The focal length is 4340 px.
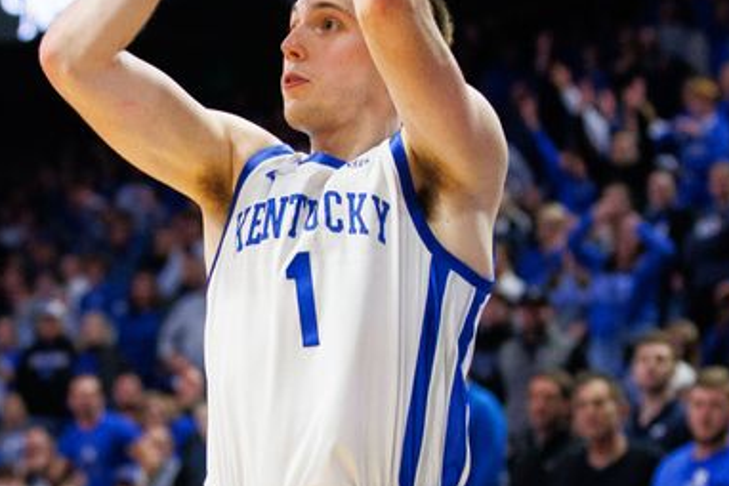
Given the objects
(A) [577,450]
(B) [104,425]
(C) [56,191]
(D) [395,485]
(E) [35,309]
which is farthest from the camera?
(C) [56,191]

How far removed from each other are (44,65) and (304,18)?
1.63ft

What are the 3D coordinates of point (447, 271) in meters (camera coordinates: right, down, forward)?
(0.14, 0.05, 7.57)

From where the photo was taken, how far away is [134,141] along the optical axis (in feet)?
26.0

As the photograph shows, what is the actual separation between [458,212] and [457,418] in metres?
0.36

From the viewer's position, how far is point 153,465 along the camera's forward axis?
950 inches

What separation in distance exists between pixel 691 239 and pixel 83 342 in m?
7.74

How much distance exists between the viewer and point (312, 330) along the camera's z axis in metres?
7.51

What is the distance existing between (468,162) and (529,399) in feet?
40.4

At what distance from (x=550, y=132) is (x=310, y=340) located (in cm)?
2354

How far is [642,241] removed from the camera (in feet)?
73.2

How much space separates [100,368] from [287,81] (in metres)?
20.8

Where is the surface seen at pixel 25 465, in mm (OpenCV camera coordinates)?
(-2013, 1328, 25784)

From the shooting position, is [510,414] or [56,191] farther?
[56,191]

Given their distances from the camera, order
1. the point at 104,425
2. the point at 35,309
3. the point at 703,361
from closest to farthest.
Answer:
the point at 703,361
the point at 104,425
the point at 35,309

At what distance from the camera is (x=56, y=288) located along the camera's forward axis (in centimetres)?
3367

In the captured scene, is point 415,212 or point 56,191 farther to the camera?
point 56,191

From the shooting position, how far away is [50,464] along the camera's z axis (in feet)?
82.4

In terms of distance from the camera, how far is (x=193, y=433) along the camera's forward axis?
22.3 m

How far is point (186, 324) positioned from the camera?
2932cm

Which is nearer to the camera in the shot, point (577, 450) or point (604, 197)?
point (577, 450)

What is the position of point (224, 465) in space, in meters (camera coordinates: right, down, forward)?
(-0.25, 0.39, 7.66)

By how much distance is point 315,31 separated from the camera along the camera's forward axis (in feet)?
26.5
